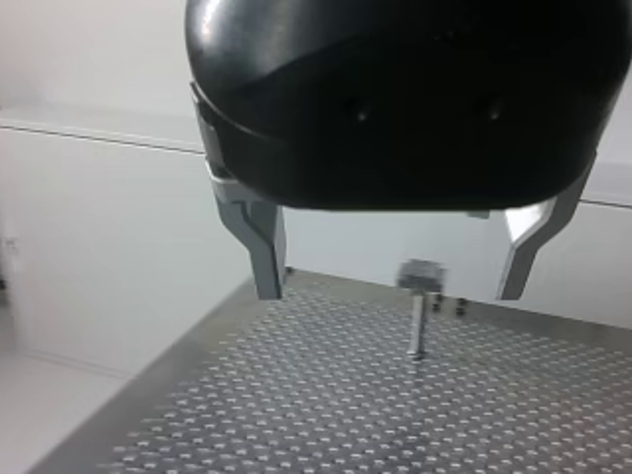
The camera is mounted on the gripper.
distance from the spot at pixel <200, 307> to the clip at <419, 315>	1.01 metres
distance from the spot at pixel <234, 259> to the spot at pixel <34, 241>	0.59 metres
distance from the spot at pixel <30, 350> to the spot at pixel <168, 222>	0.72 metres
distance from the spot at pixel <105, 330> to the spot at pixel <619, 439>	1.45 metres
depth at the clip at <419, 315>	0.62 metres
